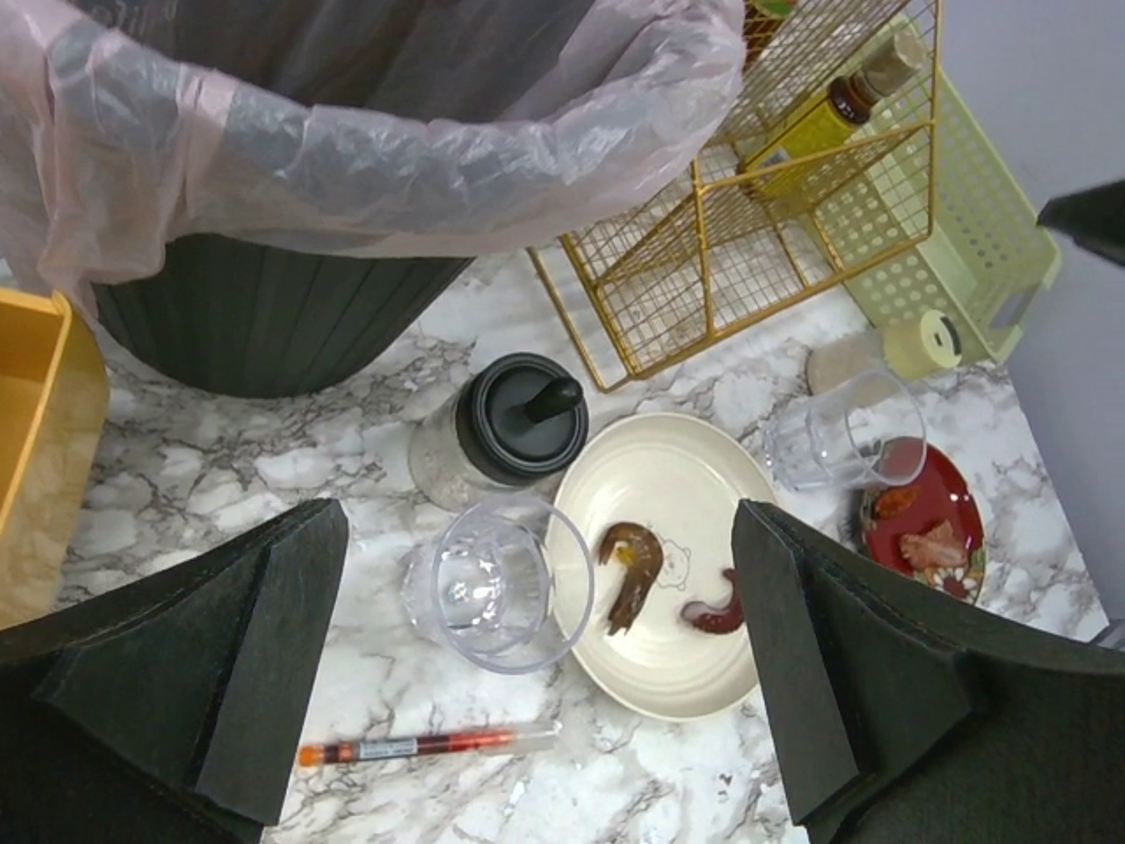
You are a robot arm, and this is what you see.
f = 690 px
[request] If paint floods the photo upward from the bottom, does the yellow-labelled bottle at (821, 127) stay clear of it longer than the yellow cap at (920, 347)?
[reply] Yes.
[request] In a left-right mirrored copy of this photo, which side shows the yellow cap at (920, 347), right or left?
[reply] Left.
